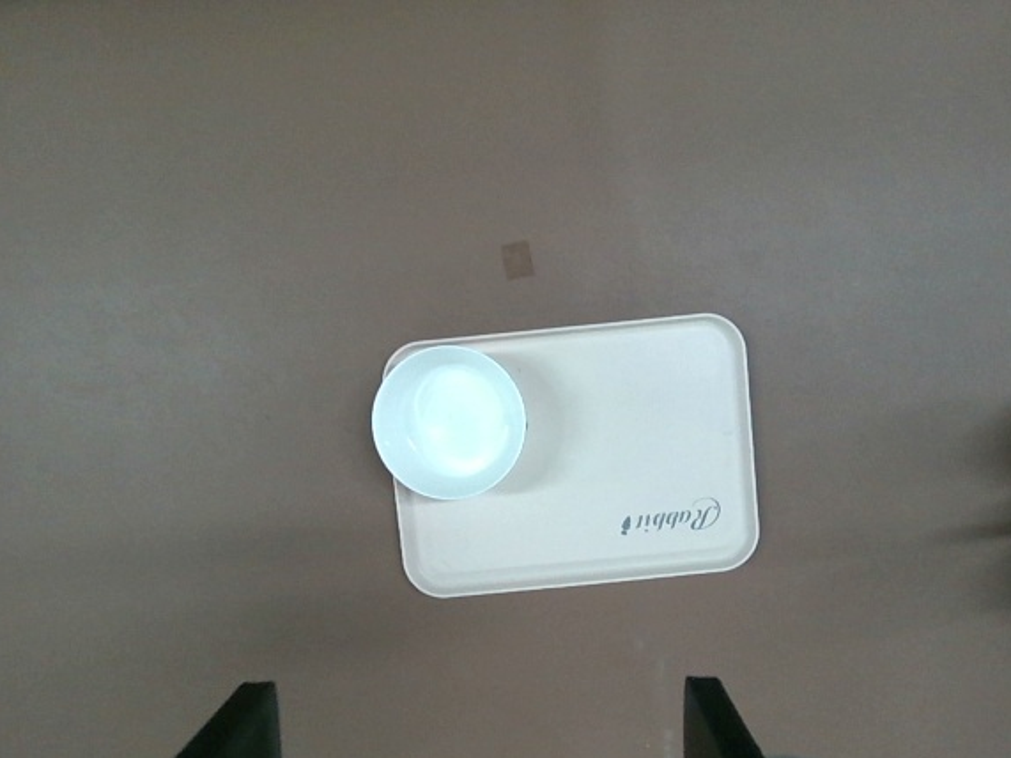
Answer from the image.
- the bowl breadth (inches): 4.7
